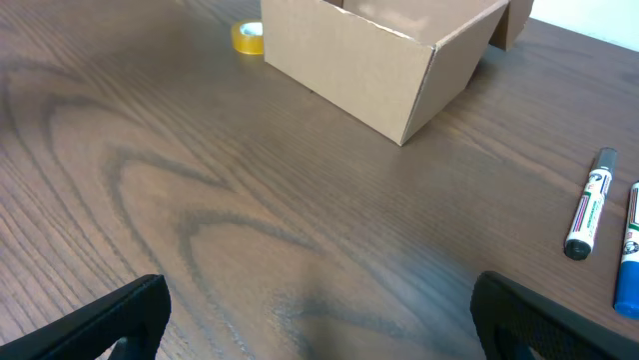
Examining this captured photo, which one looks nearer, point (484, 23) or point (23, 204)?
point (23, 204)

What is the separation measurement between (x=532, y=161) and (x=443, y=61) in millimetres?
137

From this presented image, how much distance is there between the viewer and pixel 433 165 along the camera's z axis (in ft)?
0.960

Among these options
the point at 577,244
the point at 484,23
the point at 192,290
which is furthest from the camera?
the point at 484,23

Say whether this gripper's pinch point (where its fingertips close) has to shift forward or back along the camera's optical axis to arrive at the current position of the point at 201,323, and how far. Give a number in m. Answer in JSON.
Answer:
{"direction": "forward", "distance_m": 0.102}

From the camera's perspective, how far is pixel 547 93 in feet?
1.239

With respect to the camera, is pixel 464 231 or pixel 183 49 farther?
pixel 183 49

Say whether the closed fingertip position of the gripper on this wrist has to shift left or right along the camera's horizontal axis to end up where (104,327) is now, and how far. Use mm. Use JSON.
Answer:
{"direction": "left", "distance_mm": 45}

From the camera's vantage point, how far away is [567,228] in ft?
0.847

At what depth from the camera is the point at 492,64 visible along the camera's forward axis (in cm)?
41.0

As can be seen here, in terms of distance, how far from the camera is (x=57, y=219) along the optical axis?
0.770ft

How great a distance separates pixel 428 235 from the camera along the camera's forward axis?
24.6 centimetres

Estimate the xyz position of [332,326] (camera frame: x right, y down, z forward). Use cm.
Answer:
(1.0, 9.2, 20.1)

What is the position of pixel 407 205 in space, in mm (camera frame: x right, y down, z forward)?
(74, 22, 263)

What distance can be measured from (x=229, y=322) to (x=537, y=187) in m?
0.276

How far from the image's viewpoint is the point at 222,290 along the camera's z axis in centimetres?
21.1

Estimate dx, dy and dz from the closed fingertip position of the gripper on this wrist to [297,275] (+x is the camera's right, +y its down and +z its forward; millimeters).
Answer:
(-13, 31, 125)

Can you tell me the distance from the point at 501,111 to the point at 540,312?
1.103 ft

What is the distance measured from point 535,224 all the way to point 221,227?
24.8cm

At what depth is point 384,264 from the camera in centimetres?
22.9

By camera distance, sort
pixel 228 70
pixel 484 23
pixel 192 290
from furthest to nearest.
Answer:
pixel 228 70, pixel 484 23, pixel 192 290

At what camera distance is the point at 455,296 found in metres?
0.218

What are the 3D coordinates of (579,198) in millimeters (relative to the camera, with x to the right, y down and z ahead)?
(229, 17, 279)

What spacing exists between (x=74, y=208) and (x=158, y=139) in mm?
86

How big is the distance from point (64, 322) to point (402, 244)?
0.211 meters

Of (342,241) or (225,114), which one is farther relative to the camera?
(225,114)

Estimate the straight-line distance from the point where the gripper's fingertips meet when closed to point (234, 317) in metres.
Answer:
0.128
